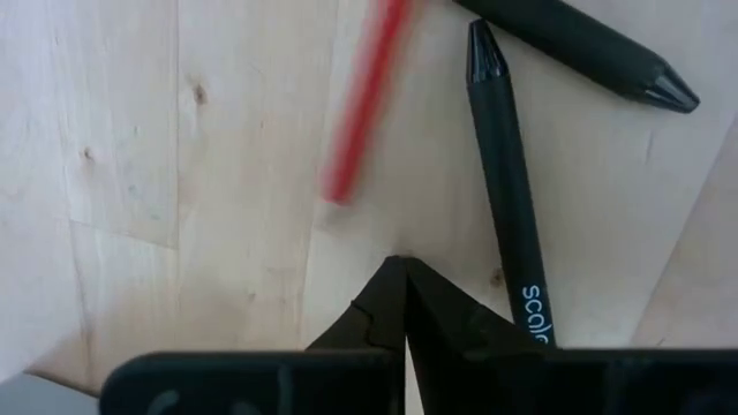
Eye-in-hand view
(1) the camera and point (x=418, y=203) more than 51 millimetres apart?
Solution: yep
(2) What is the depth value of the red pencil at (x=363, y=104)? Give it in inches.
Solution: 4 inches
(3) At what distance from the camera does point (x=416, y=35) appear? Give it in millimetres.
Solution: 88 millimetres
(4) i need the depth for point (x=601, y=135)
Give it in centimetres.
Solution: 9 centimetres
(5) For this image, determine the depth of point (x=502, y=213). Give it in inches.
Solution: 4 inches
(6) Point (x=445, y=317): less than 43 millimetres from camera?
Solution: nope
